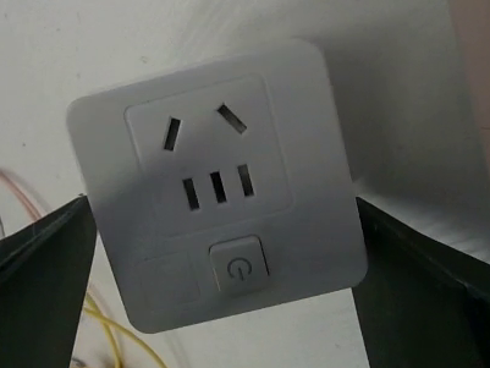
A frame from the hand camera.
- Tell me which is wider in reality: the power button or the grey-white cube socket.
- The grey-white cube socket
- Image-space vertical direction needed to move the power button onto the grey-white cube socket: up or down?
- Up
